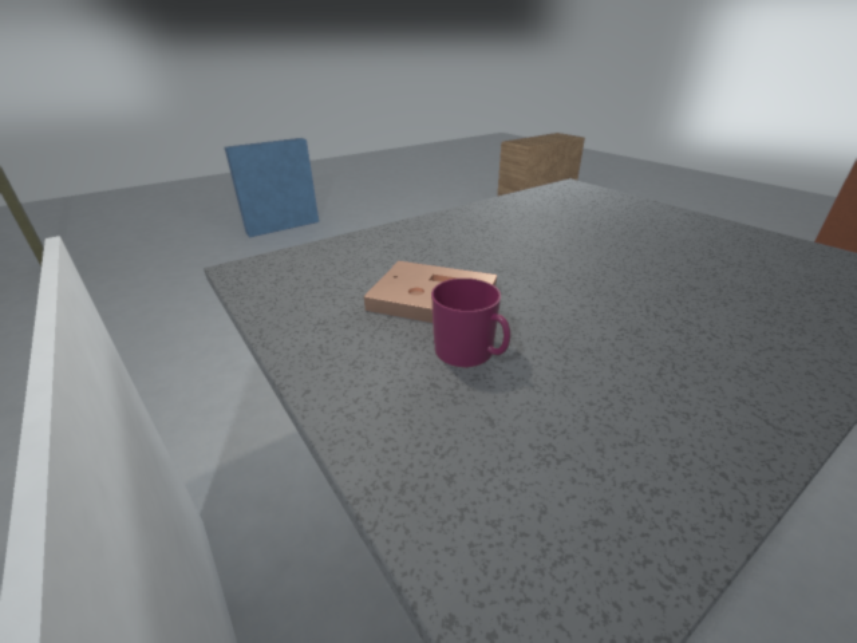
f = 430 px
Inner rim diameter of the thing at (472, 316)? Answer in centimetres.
9.2 centimeters

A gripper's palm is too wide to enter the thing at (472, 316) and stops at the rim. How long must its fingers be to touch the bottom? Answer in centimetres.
9.2 centimeters

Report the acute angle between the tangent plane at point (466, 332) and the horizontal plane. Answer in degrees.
87°

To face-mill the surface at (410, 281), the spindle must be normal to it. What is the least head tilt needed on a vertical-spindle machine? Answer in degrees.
2°

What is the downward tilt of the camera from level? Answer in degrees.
33°

